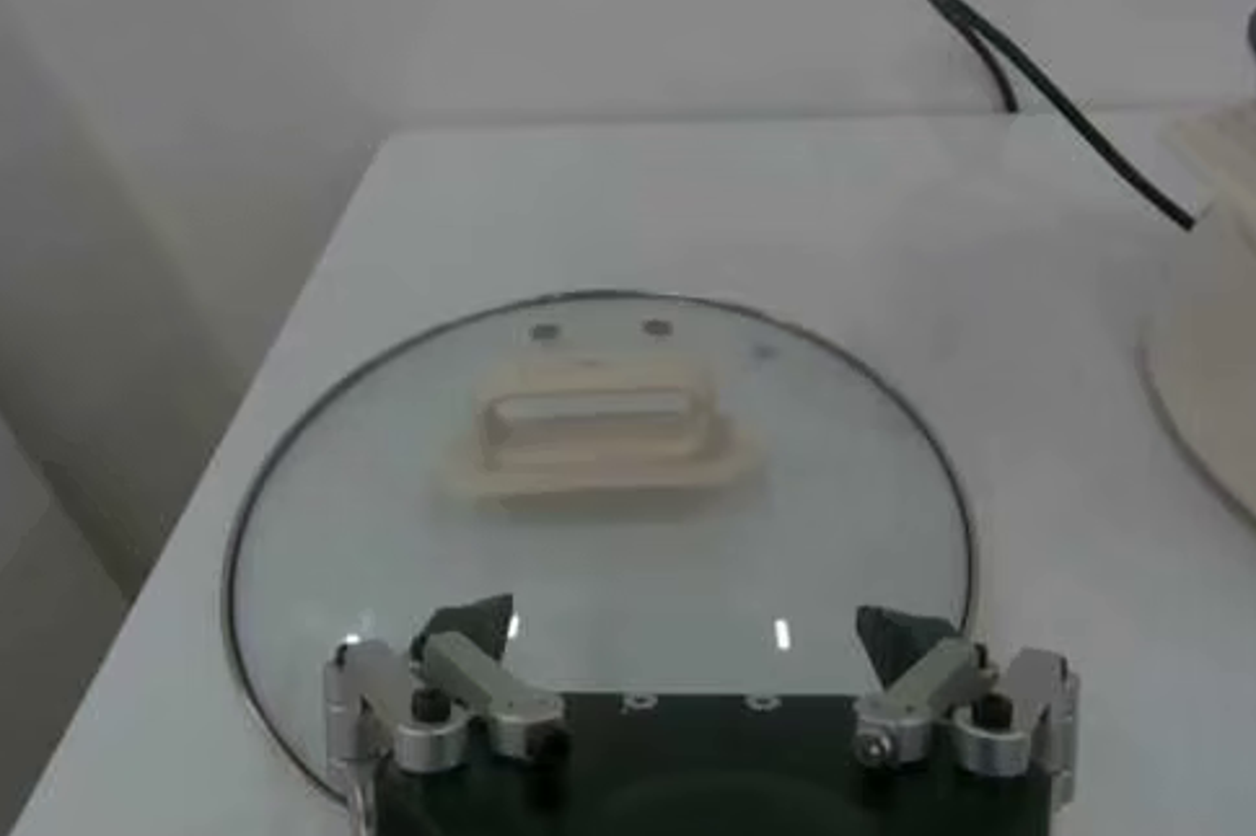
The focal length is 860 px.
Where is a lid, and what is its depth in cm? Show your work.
Position in the image: (633, 459)
Edge pixels: (226, 572), (945, 455)
Size in pixels = sqrt((945 - 226)**2 + (572 - 455)**2) = 728 px
Actual size ~ 28.6 cm
Distance from the camera = focal length * actual size / size in pixels = 860 * 28.6 / 728 = 33.8 cm
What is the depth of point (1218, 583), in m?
0.308
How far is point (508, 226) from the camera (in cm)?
51.0
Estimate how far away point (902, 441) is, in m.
0.360
